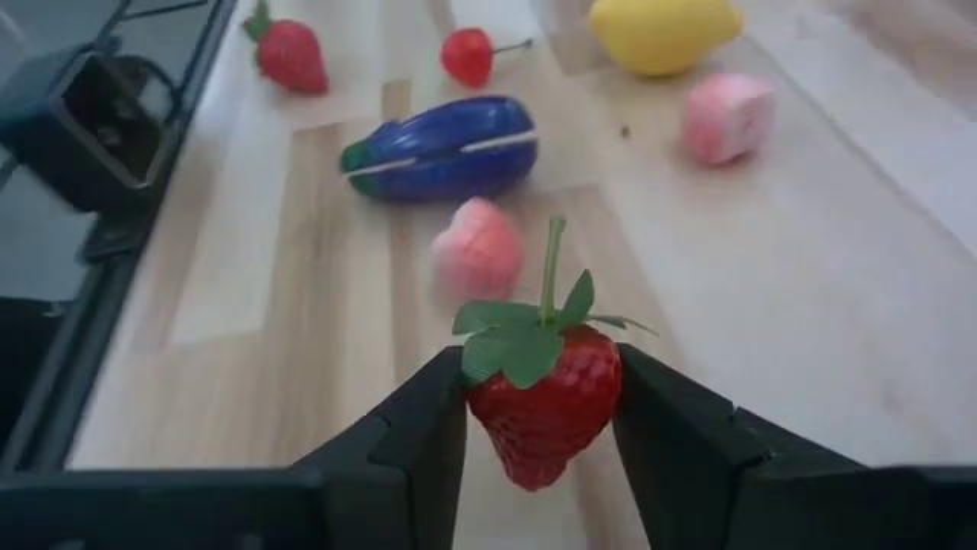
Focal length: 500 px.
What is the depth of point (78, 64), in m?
0.180
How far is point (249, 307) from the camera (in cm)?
16.9
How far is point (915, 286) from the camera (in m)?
0.144
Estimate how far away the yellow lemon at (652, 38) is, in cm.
21.2
